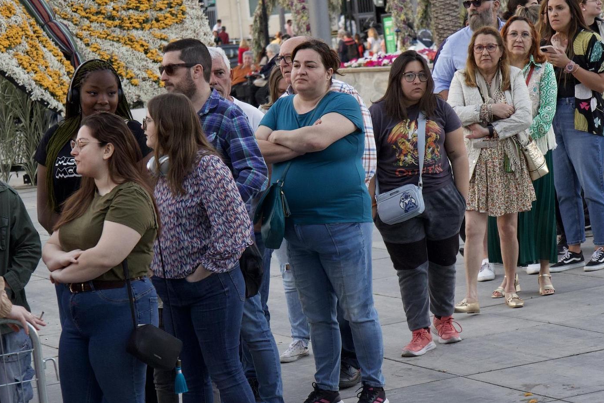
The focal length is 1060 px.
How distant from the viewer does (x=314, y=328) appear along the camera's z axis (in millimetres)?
5615

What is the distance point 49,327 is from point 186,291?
376 cm

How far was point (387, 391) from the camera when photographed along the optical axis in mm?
5924

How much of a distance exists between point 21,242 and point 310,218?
143cm

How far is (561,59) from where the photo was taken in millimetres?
8051

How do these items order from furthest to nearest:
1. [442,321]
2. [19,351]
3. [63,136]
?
[442,321] → [63,136] → [19,351]

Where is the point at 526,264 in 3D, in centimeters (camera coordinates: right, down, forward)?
(179, 50, 841)

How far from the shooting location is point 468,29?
8514mm

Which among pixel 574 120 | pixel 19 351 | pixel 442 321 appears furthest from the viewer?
pixel 574 120

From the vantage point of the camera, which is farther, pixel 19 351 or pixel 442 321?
pixel 442 321

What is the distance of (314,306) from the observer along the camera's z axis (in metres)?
5.57

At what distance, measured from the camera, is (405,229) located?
6406mm

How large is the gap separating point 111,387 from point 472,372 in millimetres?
2531

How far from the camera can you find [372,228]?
5.78 metres

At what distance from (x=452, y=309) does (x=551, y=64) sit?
7.96 ft

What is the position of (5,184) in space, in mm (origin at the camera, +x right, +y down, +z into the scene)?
(-1380, -81, 4930)

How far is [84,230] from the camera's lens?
4.32 m

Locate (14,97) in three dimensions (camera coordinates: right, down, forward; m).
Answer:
(-4.21, -1.52, 15.54)

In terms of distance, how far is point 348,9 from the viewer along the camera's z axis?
51.9 metres

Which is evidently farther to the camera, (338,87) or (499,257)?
(499,257)

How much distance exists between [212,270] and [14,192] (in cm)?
113

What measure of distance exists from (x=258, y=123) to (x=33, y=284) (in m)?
4.55

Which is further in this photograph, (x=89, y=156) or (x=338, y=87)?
(x=338, y=87)
